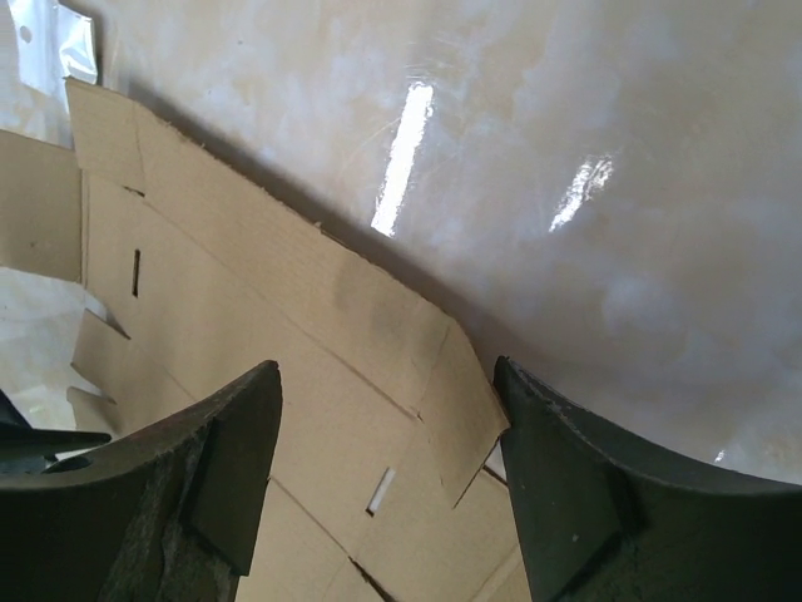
TCP to the box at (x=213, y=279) along tool axis: 2.9 inches
lateral gap from the fingertips to the box: Left 3.2 inches
